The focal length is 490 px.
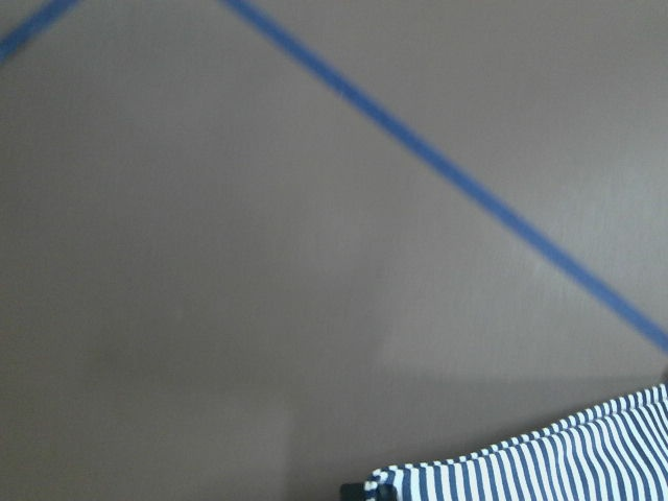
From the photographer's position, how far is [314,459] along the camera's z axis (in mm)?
213

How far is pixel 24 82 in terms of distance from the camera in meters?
0.224

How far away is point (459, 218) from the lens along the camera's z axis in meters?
0.251

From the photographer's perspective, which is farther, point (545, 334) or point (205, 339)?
point (545, 334)

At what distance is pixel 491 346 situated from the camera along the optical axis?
0.241m

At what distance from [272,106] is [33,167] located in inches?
4.46

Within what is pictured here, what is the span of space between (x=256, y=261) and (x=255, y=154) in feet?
0.175

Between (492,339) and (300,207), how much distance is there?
115mm

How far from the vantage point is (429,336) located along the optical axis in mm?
236

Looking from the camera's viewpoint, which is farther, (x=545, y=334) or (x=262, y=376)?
(x=545, y=334)

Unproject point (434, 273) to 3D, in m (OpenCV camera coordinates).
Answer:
(0.050, 0.010, 0.242)

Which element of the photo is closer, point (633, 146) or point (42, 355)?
point (42, 355)

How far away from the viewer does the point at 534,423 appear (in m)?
0.239

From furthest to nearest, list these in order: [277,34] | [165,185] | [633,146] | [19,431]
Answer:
[633,146], [277,34], [165,185], [19,431]

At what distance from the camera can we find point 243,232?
22.8 cm

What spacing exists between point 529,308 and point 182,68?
21.4cm

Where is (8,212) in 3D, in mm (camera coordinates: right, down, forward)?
(-142, -18, 211)

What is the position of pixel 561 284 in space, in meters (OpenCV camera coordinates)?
(0.118, 0.016, 0.253)

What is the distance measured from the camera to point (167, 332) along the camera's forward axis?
0.214m

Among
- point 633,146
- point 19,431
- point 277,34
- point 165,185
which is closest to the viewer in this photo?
point 19,431

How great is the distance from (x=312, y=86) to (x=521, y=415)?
19.6cm

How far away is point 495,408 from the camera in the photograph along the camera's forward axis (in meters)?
0.236

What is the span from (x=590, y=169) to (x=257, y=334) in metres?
0.203
